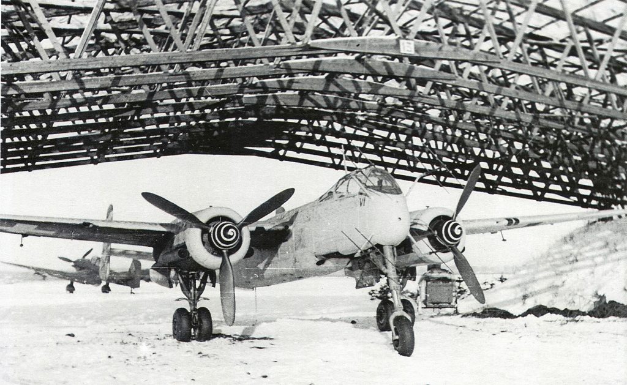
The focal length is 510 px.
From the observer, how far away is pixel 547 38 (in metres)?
11.4

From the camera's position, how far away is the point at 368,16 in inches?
397

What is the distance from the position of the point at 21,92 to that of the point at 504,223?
10.1m

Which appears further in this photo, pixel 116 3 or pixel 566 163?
pixel 566 163

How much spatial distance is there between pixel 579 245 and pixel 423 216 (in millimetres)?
9501

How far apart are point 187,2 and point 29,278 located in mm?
8436

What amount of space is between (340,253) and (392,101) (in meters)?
7.41

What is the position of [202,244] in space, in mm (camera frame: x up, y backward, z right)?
(-952, -9414, -2032)

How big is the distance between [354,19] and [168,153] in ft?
28.7

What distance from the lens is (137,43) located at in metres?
11.7

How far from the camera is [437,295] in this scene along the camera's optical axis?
14375 millimetres

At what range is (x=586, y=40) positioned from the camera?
10.7m

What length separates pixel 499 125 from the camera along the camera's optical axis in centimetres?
1920

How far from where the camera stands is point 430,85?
40.4 feet

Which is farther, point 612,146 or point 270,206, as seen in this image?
point 612,146

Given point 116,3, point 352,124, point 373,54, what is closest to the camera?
point 373,54

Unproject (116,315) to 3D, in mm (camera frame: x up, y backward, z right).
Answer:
(-3420, -14305, -5487)

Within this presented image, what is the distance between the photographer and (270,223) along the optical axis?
1194 cm

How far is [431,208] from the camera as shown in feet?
34.1

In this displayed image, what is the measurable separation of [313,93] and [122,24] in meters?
5.31

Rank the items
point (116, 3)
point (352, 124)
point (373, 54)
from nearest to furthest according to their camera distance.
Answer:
1. point (373, 54)
2. point (116, 3)
3. point (352, 124)

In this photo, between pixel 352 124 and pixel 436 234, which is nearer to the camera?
pixel 436 234

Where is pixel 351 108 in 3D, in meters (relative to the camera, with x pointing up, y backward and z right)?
(2.29, -13.95, 1.04)
